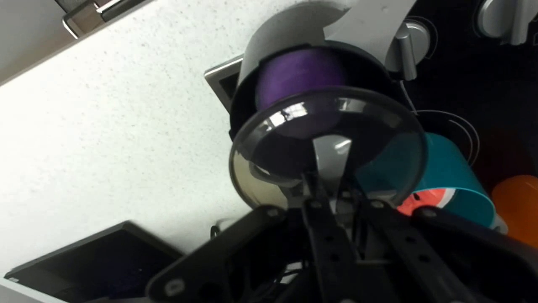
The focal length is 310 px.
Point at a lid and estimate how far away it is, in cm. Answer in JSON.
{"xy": [337, 131], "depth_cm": 16.1}
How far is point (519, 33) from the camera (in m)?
0.220
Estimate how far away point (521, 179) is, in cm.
34.6
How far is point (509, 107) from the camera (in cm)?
28.9
